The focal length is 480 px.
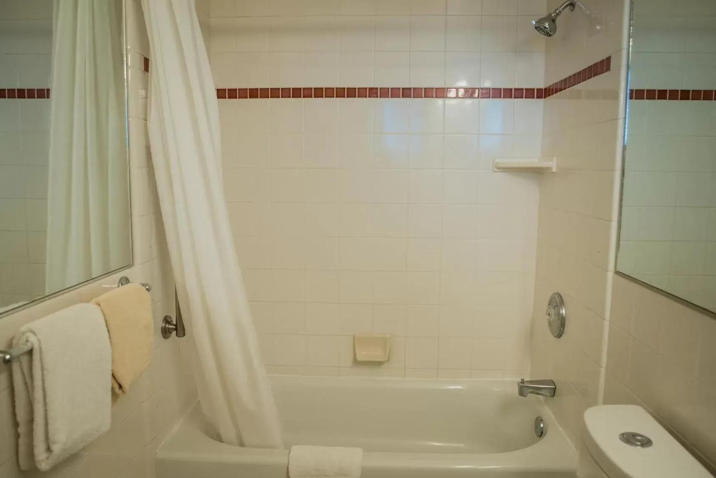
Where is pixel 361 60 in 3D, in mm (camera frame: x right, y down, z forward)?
(14, -811, 2191)

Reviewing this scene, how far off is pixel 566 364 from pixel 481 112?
3.72ft

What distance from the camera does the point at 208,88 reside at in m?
1.66

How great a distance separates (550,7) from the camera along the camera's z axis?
82.7 inches

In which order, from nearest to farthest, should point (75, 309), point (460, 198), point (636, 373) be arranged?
1. point (75, 309)
2. point (636, 373)
3. point (460, 198)

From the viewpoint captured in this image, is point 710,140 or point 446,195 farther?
point 446,195

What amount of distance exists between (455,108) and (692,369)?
1.42 m

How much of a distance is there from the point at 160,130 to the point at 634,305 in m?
1.59

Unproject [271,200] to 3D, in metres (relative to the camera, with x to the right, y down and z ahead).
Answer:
(-0.41, -0.18, 2.28)

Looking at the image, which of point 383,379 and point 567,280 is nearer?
point 567,280

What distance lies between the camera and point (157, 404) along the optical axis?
1.79 m

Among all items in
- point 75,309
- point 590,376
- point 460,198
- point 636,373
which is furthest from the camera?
point 460,198

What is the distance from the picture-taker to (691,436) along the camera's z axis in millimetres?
1152

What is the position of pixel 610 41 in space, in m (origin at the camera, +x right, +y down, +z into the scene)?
(0.81, -0.63, 1.55)

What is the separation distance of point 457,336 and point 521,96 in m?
1.16

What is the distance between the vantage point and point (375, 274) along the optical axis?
2309mm

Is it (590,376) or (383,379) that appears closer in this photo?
(590,376)

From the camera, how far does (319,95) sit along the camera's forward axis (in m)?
2.22

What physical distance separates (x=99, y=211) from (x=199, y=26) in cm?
82

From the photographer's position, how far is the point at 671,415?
1.23 m

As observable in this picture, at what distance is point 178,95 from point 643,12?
1.46m

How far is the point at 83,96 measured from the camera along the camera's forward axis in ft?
4.70

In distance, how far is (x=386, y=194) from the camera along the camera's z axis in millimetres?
2257
